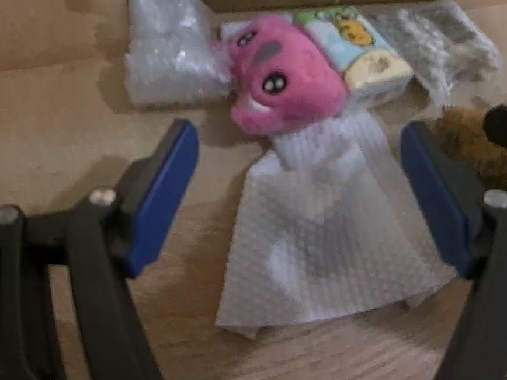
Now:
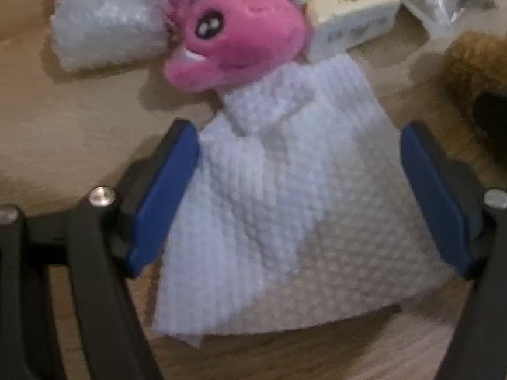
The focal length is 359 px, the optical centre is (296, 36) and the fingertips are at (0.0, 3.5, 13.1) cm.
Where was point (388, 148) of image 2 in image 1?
[400, 186]
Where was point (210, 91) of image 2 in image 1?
[265, 134]
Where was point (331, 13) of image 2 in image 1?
[364, 81]
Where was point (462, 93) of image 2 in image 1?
[452, 151]
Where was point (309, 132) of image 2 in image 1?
[346, 171]
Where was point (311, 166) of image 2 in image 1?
[346, 197]
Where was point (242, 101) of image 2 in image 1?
[290, 144]
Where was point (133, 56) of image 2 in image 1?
[198, 99]
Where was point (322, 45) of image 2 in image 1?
[353, 105]
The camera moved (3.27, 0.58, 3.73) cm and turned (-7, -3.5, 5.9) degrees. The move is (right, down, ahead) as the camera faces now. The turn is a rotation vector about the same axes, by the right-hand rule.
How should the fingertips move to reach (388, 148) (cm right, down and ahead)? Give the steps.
Match in image 1: (400, 186)
Lens distortion: too large to triangulate
Depth: about 13.2 cm
Right of the camera: about 3.6 cm
Down from the camera: about 4.4 cm
From the fingertips = (right, down, depth) - fingertips = (3.6, 4.4, 13.2) - (0.0, 3.5, 13.1) = (3.6, 0.9, 0.1) cm
Between the fingers? maybe
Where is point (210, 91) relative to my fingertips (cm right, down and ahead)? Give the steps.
Match in image 1: (265, 134)
Lens distortion: small
Corrected for the turn = (265, 134) rotated by (7, 3.5, -5.9) degrees = (295, 89)
Shift in x = 295 - 210 = 85 px
Pixels from centre = 295 - 296 = -1 px
Depth = (focal length * move right - pixels from centre * move ahead) / shift = (359 * 3.27 - (-1) * 3.73) / 85 = (1173.93 - (-3.73)) / 85 = 1177.66 / 85 = 13.9 cm
Right of the camera = (x - centre x) * depth / focal length = (210 - 296) * 13.9 / 359 = -3.3 cm
Down from the camera = (y - centre y) * depth / focal length = (91 - 36) * 13.9 / 359 = 2.1 cm
From the fingertips = (right, down, depth) - fingertips = (-3.3, 2.1, 13.9) - (0.0, 3.5, 13.1) = (-3.3, -1.4, 0.8) cm
Between the fingers? maybe
